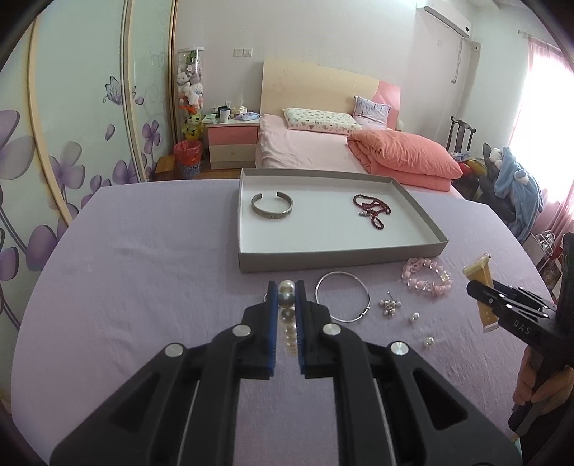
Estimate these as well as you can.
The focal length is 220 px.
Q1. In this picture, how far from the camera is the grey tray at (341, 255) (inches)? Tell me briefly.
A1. Maybe 10 inches.

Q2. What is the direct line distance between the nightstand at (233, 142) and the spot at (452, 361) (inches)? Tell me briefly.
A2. Just about 78 inches.

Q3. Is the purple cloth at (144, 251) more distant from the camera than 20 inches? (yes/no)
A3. No

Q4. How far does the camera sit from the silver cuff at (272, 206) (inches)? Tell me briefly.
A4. Its depth is about 14 inches.

